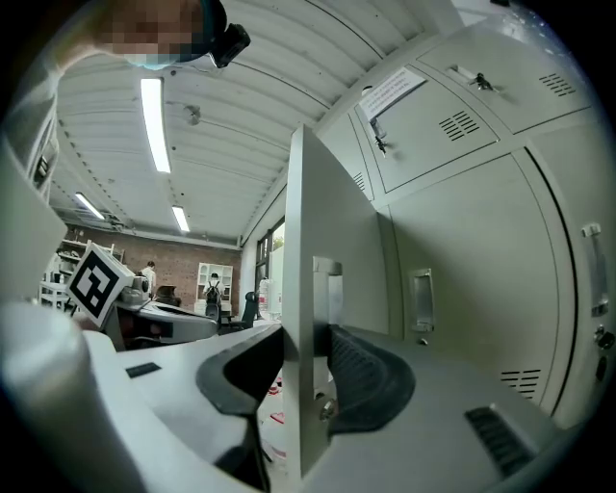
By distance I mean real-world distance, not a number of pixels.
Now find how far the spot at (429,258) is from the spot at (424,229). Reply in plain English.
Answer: They're about 0.05 m apart.
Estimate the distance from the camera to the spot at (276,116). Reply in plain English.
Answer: 1.21 m.
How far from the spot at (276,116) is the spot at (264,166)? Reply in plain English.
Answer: roughly 0.75 m
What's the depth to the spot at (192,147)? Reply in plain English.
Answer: About 1.35 m from the camera.
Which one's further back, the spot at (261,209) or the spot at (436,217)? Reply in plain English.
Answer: The farther one is the spot at (261,209).
